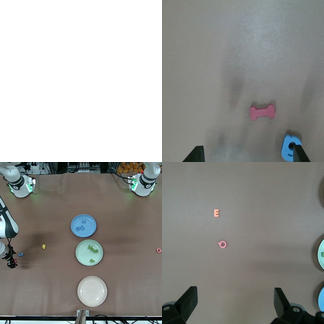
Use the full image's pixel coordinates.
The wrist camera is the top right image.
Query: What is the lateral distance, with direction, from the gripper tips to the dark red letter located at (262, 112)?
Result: 1.5 centimeters to the right
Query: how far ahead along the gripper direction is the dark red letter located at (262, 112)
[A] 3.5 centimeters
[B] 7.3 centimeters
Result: A
